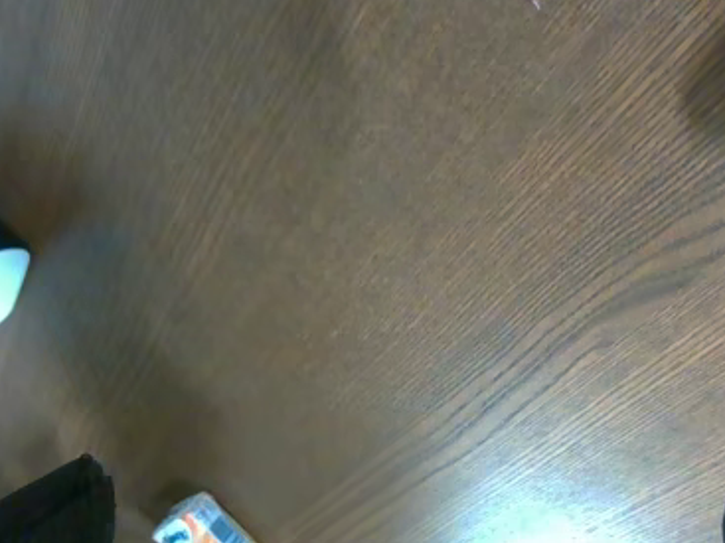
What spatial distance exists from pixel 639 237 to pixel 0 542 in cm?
23.1

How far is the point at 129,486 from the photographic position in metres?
0.503

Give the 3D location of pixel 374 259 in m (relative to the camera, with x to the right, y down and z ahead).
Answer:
(0.006, -0.006, 0.308)

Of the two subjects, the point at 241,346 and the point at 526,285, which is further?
the point at 241,346

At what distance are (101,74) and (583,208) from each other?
25.1cm

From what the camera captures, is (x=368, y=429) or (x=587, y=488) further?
(x=368, y=429)

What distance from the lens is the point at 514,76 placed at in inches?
9.50

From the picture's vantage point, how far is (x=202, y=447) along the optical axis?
17.18 inches

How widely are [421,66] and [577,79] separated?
0.206 ft

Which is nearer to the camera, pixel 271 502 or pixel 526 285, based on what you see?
pixel 526 285

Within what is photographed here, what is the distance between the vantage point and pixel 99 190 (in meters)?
0.376

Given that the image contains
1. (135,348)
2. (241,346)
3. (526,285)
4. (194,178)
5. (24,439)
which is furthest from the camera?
(24,439)

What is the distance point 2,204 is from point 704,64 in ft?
1.330

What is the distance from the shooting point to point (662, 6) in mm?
208

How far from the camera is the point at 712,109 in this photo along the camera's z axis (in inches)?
8.42

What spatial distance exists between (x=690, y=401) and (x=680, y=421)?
12mm

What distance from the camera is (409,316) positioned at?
1.027ft

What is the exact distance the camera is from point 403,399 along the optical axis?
1.107ft

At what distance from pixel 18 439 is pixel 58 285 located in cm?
19.3

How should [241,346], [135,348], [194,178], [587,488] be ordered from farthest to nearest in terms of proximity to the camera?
[135,348], [241,346], [194,178], [587,488]

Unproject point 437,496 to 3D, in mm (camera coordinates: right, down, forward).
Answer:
(43, 126, 358)

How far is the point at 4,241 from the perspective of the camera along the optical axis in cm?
41.7

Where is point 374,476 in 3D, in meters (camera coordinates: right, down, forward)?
(0.008, 0.119, 0.373)
